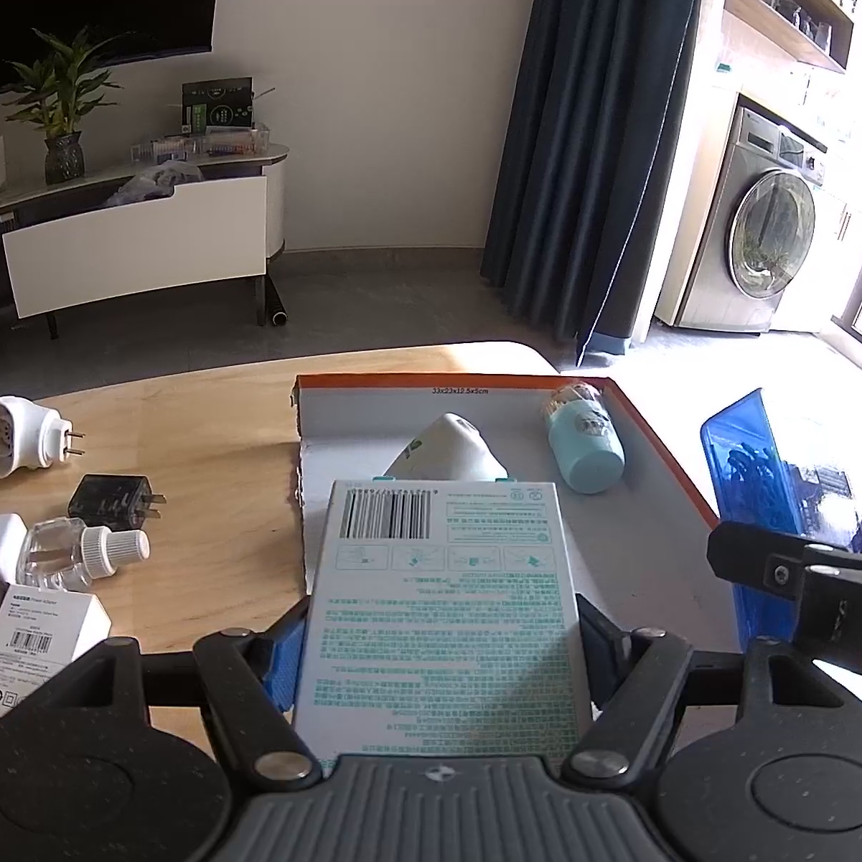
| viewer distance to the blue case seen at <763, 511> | 14.3 centimetres. |
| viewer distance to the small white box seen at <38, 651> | 18.1 centimetres. |
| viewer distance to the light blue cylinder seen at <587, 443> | 31.9 centimetres. |
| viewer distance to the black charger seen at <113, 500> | 26.2 centimetres. |
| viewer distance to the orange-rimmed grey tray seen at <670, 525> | 30.2 centimetres. |
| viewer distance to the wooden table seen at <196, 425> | 35.1 centimetres. |
